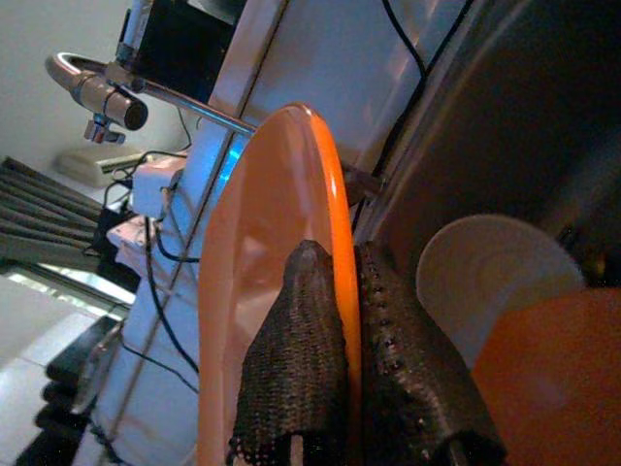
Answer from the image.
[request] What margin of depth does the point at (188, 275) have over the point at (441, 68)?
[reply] 3.6 in
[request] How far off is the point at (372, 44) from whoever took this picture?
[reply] 18.5 in
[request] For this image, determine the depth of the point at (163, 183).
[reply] 18.9 in
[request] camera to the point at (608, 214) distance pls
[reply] 14.7 in
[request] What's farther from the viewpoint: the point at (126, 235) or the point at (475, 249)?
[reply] The point at (126, 235)
